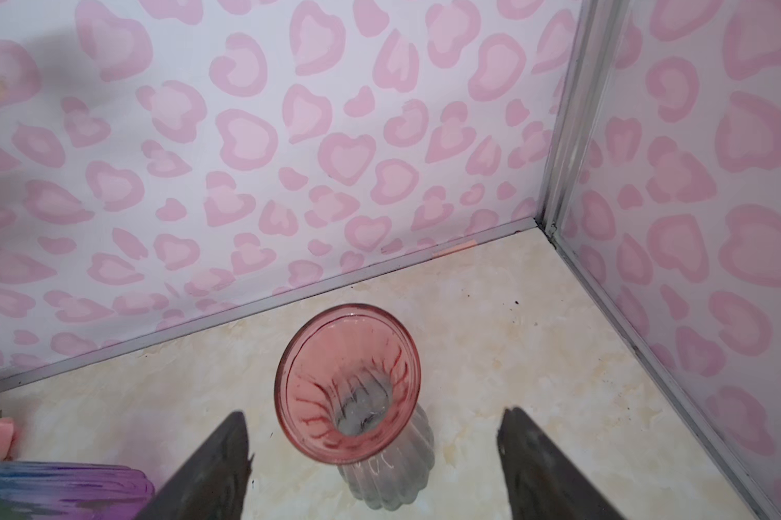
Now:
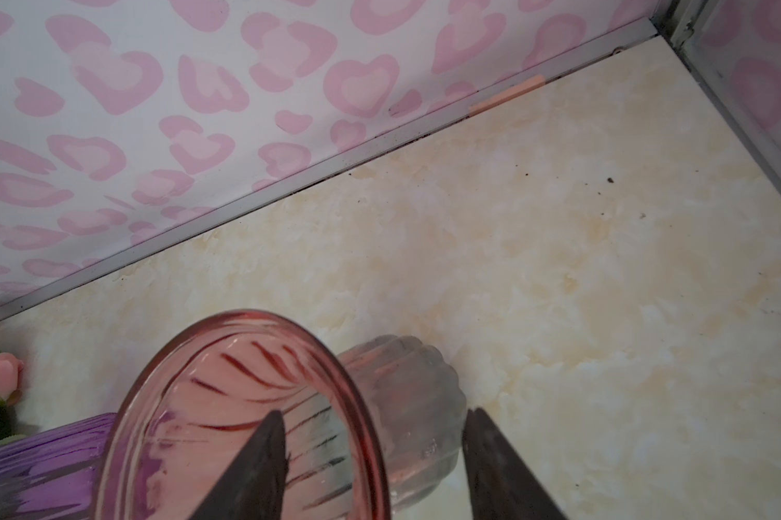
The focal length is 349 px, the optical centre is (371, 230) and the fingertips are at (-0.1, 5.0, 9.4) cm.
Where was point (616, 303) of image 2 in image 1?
[525, 376]
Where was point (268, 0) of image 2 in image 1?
[329, 180]
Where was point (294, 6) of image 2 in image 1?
[341, 185]
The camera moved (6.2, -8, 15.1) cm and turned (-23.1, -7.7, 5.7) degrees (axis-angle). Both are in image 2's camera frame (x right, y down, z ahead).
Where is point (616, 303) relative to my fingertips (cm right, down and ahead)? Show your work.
Same point in image 1: (525, 376)
Lens distortion: small, but non-square pixels can throw off triangulation
Estimated depth ≈ 26.2 cm
Right of the camera ≈ 18.4 cm
Down from the camera ≈ 5.1 cm
From the fingertips = (right, down, depth) − fingertips = (18.4, 5.1, 26.2) − (-0.1, 5.0, 9.4) = (18.5, 0.1, 16.8) cm
Between the fingers? no
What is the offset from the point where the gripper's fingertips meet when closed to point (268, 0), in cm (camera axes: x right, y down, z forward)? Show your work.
Same point in image 1: (329, 180)
Lens distortion: small
Without the rotation = (329, 180) rotated by (23.1, 7.7, -5.7) degrees = (361, 22)
Parallax in x = 361 − 268 = 93 px
Pixels from centre = 361 − 371 = -10 px
Depth = (focal length × move right − pixels from centre × move ahead) ÷ parallax = (349 × 6.2 − (-10) × 15.1) ÷ 93 = (2163.8 − (-151)) ÷ 93 = 2314.8 ÷ 93 = 24.9 cm
Right of the camera ≈ -7.4 cm
Down from the camera ≈ -15.5 cm
From the fingertips = (right, down, depth) − fingertips = (-7.4, -15.5, 24.9) − (-0.1, 5.0, 9.4) = (-7.3, -20.5, 15.5) cm
Between the fingers? no
